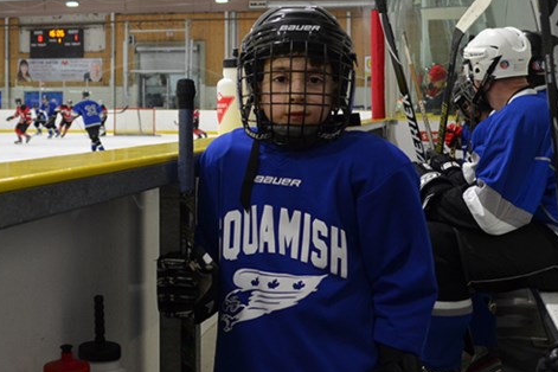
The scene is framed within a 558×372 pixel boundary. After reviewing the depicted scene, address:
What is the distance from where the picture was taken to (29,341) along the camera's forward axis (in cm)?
130

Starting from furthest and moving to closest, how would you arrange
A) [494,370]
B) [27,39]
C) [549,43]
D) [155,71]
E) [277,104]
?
1. [27,39]
2. [155,71]
3. [494,370]
4. [277,104]
5. [549,43]

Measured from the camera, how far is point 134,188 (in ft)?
4.70

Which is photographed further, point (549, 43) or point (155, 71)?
point (155, 71)

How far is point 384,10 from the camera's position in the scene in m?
3.59

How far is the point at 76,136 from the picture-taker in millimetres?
15948

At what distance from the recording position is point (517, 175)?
97.5 inches

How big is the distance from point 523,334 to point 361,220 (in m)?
2.20

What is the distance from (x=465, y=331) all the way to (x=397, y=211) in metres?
1.42

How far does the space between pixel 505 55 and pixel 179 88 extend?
5.59 feet

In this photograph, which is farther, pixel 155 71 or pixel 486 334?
pixel 155 71

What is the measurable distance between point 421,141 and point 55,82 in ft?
65.7

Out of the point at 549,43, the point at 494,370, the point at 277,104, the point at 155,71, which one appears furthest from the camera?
the point at 155,71

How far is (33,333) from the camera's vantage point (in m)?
1.31

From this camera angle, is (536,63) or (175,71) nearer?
(536,63)

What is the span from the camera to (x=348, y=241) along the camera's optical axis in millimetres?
1411

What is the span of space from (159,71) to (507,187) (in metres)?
17.5

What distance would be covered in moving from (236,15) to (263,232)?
21028mm

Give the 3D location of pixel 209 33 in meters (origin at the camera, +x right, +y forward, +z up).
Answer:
(-1.96, 22.21, 4.27)

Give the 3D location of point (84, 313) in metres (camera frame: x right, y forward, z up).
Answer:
(-0.37, 1.52, -0.24)

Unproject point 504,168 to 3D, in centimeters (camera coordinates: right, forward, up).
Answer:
(66, 246, 6)

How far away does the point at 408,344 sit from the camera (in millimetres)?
1373

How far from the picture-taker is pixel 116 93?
60.3 ft
